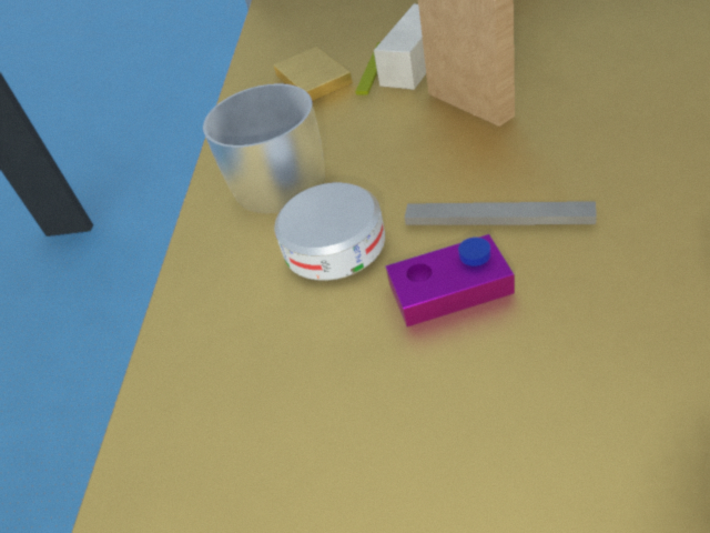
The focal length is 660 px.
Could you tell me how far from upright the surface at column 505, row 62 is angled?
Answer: ~0°.
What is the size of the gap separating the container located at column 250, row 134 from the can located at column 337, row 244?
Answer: ~2.2 centimeters.
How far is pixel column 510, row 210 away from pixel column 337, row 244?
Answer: ~14.2 centimeters.
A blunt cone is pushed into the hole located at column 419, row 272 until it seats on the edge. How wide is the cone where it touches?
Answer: ~1.9 centimeters.
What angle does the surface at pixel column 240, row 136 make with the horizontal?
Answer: ~87°.
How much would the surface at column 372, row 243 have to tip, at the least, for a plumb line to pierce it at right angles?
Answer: ~90°.
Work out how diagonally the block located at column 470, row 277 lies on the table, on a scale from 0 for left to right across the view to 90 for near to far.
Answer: ~14°.
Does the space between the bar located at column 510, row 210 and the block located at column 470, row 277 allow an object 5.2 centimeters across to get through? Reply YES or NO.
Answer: NO.
